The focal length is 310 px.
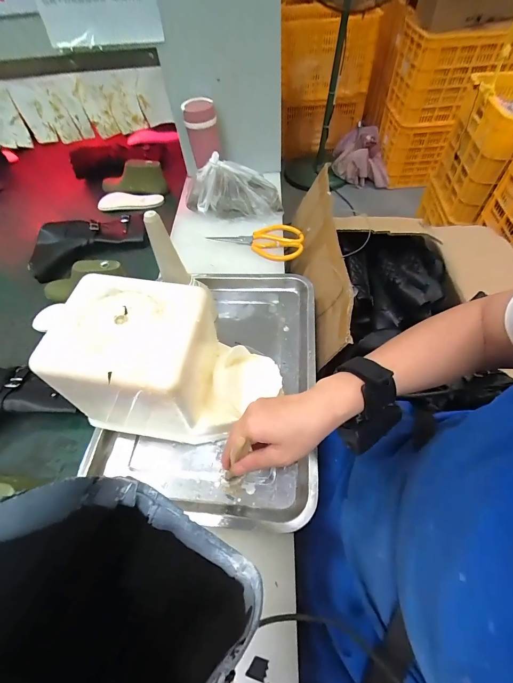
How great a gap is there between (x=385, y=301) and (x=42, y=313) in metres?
0.746

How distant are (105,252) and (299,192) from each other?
1717mm

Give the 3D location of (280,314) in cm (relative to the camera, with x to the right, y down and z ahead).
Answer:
(4.1, -4.5, 51.6)

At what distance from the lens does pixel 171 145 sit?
91.1cm

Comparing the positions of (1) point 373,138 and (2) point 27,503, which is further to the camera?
(1) point 373,138

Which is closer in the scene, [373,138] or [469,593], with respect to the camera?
[469,593]

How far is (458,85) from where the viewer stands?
179.6cm

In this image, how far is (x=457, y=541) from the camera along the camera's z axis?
0.591 ft

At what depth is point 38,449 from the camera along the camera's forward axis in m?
0.470

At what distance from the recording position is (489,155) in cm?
106.8

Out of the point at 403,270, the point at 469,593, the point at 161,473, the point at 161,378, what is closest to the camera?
the point at 469,593

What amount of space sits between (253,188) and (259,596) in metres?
0.671

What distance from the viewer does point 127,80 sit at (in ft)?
2.089

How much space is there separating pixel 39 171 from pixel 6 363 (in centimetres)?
71.1

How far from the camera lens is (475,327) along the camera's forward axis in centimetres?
29.8

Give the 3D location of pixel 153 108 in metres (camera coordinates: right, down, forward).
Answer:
(-0.227, -0.515, 0.681)

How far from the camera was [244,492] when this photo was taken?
37.5 cm

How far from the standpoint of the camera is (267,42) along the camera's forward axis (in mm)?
509

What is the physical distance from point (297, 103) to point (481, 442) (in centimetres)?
261.6

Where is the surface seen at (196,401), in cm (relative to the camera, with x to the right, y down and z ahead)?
(-6.9, 7.0, 35.5)

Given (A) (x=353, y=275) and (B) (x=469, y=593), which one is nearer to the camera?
(B) (x=469, y=593)

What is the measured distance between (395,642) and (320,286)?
1.514 ft

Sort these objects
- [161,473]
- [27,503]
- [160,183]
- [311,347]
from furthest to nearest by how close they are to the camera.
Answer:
[160,183], [311,347], [161,473], [27,503]
